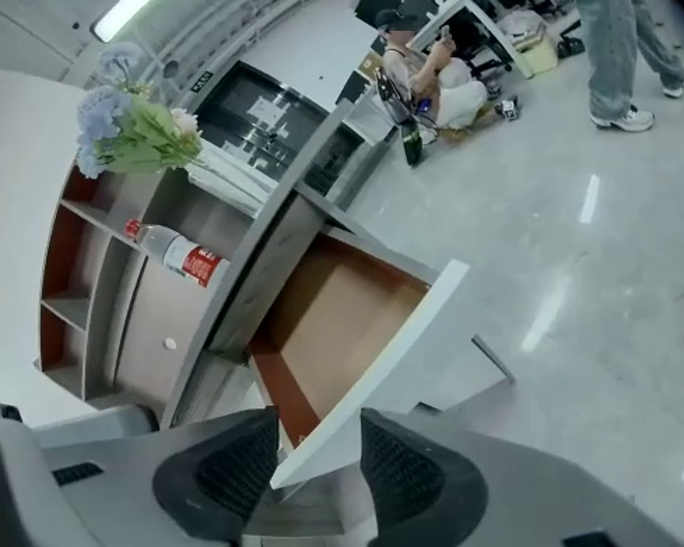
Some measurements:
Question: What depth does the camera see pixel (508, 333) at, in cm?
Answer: around 56.4 cm

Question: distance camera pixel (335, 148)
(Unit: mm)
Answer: around 3142 mm

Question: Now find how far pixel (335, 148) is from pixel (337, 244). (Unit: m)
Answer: around 3.466 m

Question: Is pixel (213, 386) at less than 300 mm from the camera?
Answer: yes

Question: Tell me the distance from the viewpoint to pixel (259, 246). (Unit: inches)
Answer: around 8.2 in

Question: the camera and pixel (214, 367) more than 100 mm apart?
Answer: yes

